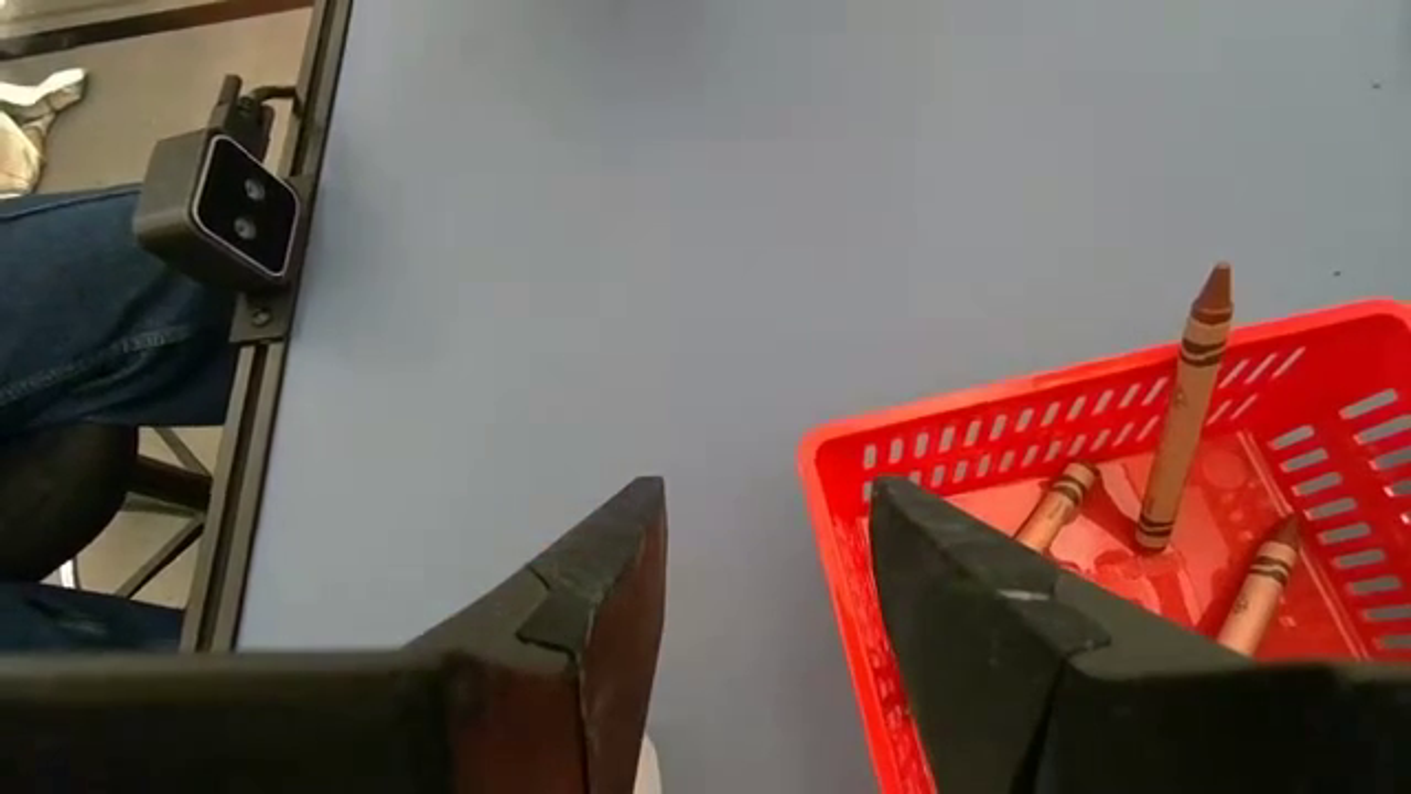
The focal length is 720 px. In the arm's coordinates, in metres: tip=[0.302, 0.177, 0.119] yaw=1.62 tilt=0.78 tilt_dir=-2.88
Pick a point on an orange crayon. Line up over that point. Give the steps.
Orange crayon: at (1213, 309)
Spot straight below the gripper: (812, 606)
Gap right in the picture ≈ 0.097 m
Gap up in the picture ≈ 0.054 m
Picture right, in the arm's axes = (cos(yaw), sin(yaw)) = (cos(1.62), sin(1.62)) = (-0.049, 0.999)
Picture up, in the arm's axes = (-sin(yaw), cos(yaw)) = (-0.999, -0.049)
Move = gap right * picture right + gap up * picture up = 0.097 * (-0.049, 0.999) + 0.054 * (-0.999, -0.049) = (-0.059, 0.094) m
Goal = tip + move = (0.302, 0.177) + (-0.059, 0.094) = (0.243, 0.271) m
Distance to move = sqrt((-0.059)^2 + 0.094^2) = 0.111 m
Lined up already (within 0.02 m)? 0.111 >= 0.02, so no
